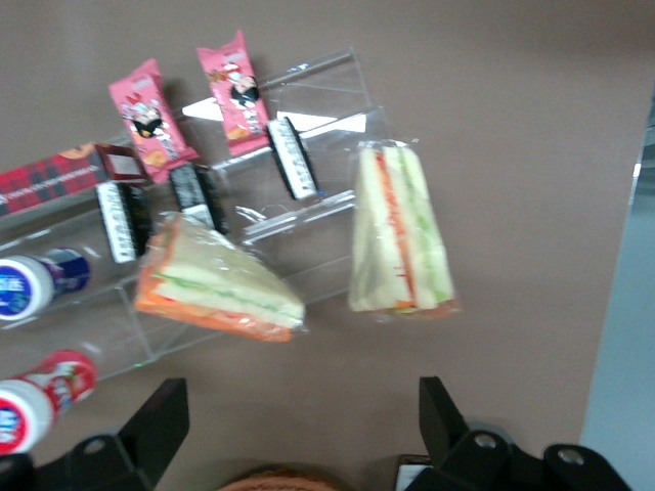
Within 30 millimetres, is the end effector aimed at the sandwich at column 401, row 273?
no
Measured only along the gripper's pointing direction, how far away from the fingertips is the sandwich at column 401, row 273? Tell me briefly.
110 millimetres or so.
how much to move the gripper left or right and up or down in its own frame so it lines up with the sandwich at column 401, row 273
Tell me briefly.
Shift 55 millimetres to the right and 21 millimetres up.
